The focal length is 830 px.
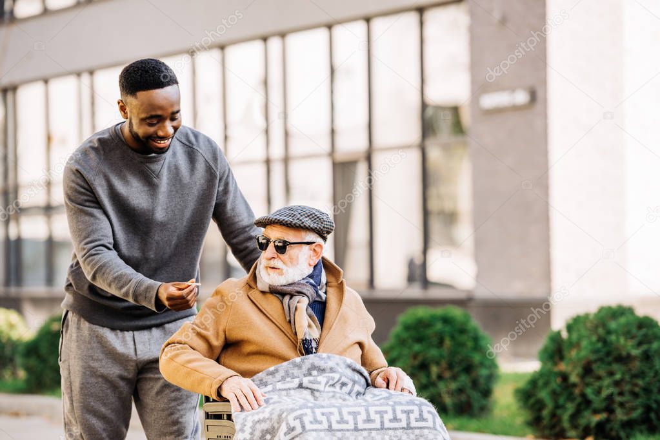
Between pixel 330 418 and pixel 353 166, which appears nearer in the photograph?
pixel 330 418

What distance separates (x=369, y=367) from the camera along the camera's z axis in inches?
122

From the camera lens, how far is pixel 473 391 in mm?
6625

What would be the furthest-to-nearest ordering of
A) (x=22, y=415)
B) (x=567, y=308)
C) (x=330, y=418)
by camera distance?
1. (x=567, y=308)
2. (x=22, y=415)
3. (x=330, y=418)

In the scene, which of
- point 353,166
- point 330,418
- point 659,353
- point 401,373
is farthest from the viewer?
point 353,166

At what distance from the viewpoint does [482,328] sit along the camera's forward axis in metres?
10.6

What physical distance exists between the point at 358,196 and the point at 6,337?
517 centimetres

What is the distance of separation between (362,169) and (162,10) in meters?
4.46

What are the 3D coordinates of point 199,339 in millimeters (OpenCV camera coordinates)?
(-459, 420, 2924)

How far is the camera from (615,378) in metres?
5.59

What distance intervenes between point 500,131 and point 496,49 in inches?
41.7

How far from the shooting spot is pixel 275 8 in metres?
12.8

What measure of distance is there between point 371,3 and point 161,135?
9326mm

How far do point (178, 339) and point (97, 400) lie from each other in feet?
1.66

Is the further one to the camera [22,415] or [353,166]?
[353,166]

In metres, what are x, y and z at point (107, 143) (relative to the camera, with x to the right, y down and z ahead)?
(-0.84, -0.29, 3.12)

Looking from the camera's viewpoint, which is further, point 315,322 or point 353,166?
point 353,166

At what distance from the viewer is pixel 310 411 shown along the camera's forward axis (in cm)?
254

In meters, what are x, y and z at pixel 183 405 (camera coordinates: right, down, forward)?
(-0.58, 0.73, 3.26)

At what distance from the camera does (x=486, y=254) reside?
10844 millimetres

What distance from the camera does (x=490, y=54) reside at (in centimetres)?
1076

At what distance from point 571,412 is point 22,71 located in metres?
14.0

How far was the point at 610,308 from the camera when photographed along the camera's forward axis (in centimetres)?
599
